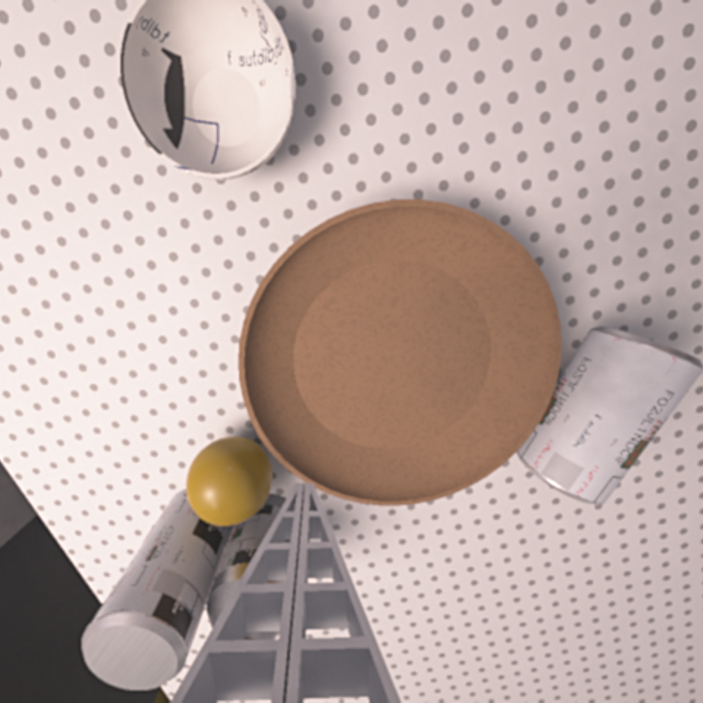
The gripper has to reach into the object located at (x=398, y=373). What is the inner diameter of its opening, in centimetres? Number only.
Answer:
23.1
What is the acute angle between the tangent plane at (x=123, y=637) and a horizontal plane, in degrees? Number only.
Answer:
0
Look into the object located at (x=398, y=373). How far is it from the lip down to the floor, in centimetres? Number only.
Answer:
2.6
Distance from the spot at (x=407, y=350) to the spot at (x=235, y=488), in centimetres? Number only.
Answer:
16.9
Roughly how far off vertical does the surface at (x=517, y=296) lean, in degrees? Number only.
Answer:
54
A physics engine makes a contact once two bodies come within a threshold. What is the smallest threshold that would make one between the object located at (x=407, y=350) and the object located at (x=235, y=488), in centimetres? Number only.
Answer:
0.8
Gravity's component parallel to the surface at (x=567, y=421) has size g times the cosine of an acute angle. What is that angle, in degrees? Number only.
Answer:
22
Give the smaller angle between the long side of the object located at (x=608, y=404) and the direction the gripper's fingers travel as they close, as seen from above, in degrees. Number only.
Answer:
68
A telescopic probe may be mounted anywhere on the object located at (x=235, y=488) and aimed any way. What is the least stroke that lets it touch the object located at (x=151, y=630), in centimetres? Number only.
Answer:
1.1
